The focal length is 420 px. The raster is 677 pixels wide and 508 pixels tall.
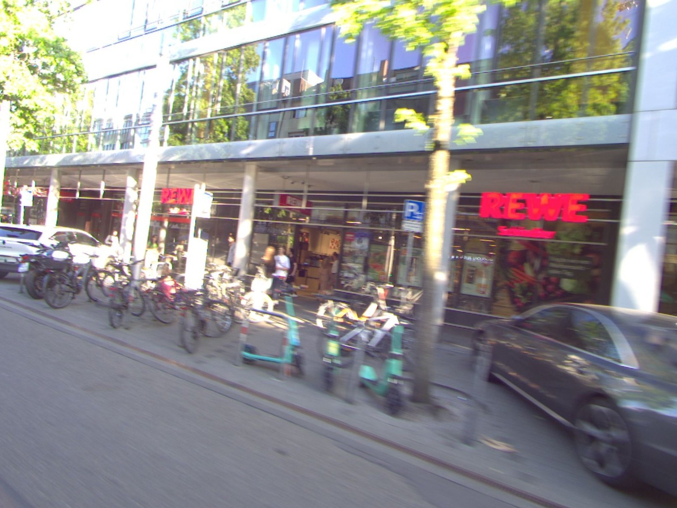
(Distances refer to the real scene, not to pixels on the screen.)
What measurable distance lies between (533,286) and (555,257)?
0.92 metres

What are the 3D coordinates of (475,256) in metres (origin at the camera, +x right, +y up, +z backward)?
(4.02, -0.06, -12.09)

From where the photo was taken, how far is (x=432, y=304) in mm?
5303

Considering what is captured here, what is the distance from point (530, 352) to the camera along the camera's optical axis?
16.8 ft

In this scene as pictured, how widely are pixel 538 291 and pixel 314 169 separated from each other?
7047mm

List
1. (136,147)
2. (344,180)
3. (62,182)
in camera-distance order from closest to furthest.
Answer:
(344,180) < (136,147) < (62,182)

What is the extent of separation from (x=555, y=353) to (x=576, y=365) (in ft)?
1.43

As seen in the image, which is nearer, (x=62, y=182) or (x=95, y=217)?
(x=62, y=182)

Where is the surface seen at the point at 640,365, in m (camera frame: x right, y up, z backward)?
(2.67, -0.95, -3.58)

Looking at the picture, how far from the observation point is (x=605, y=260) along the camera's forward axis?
10.3 meters

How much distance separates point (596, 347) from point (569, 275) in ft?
23.9

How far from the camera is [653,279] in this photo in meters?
6.81

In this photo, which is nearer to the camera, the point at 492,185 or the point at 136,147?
the point at 492,185

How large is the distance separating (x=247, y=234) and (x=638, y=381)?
11.1 metres

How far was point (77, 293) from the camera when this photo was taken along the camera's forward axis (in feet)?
30.4

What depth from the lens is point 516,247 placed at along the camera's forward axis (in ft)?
37.5

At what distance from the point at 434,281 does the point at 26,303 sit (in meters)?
8.81

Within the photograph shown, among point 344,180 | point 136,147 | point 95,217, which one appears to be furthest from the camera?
point 95,217

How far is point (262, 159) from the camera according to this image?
481 inches

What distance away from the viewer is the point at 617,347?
154 inches

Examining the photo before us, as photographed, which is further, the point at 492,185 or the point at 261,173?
the point at 261,173

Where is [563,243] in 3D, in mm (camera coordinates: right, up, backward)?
(5951, 271, -10844)

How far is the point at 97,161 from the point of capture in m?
17.1
